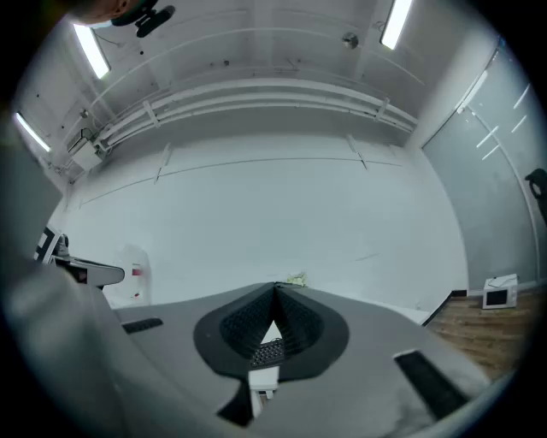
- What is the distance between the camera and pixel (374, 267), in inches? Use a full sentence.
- The estimated depth of pixel (374, 267) from the camera is 37 in.
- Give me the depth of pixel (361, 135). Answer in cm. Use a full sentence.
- Pixel (361, 135) has a depth from the camera of 166 cm.
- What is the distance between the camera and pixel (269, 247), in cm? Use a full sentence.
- The depth of pixel (269, 247) is 100 cm.
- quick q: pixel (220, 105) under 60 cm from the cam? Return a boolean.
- False
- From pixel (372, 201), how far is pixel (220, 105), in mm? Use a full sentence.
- Measured point to point, pixel (372, 201) and pixel (220, 105) are 2016 mm apart.
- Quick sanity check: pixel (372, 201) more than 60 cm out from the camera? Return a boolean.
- True
